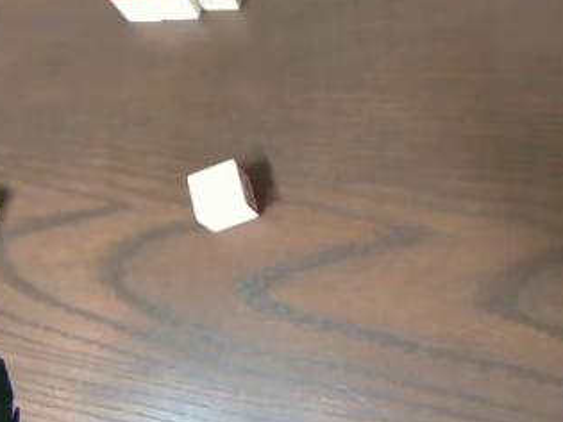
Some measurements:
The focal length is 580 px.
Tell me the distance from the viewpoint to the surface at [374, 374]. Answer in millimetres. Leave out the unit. 316
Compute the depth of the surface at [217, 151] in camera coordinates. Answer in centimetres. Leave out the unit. 38.1
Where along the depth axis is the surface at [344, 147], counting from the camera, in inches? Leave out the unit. 14.1
